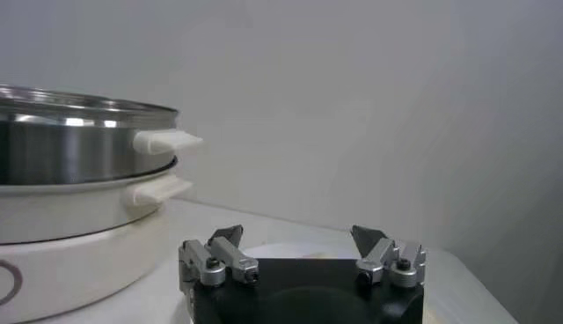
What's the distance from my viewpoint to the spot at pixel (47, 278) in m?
0.276 m.
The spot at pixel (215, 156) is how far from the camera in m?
0.653 m.
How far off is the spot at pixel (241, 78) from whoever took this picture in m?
0.629 m.
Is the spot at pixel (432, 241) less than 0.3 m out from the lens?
No.
